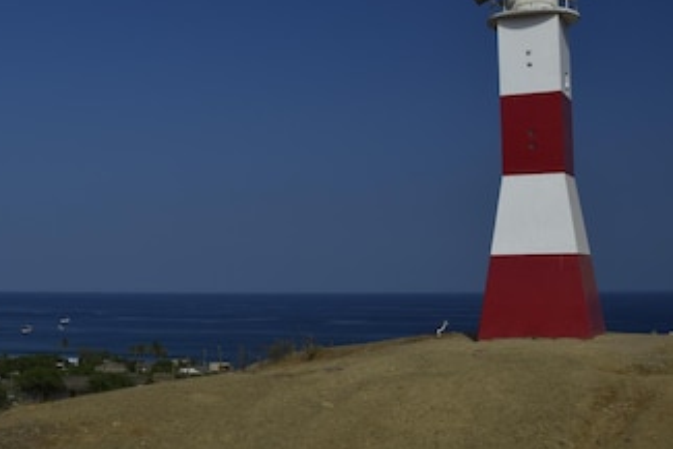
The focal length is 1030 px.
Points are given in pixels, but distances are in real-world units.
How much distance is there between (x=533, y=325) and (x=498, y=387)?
20.0 ft

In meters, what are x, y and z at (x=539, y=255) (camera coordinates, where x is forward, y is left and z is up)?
(23.81, -4.56, -0.69)

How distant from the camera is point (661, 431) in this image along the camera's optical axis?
16280 millimetres

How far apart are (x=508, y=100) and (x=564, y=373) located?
25.9 feet

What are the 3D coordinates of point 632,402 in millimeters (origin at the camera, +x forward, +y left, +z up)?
(17575, -4840, -2913)

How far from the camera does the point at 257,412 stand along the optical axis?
17.9m

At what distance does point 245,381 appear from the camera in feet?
67.1

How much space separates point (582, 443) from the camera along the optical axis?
1619 centimetres

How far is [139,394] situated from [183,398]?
46.6 inches

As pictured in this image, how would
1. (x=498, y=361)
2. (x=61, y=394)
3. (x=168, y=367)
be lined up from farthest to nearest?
1. (x=168, y=367)
2. (x=61, y=394)
3. (x=498, y=361)

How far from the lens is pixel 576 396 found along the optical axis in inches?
695

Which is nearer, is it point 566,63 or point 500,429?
point 500,429

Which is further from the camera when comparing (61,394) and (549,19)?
(61,394)

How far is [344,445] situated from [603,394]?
465cm

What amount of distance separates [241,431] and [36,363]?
46080 millimetres

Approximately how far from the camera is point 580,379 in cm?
1845

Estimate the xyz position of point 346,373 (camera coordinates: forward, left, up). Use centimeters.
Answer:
(1994, -18, -284)

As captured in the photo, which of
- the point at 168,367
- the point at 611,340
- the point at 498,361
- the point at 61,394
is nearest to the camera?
the point at 498,361

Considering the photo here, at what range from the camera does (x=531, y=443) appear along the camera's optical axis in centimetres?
1602

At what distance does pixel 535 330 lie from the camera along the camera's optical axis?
936 inches

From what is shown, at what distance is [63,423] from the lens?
17821mm

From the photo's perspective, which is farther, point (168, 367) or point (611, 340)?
point (168, 367)

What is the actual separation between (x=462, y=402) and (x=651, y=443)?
9.93ft
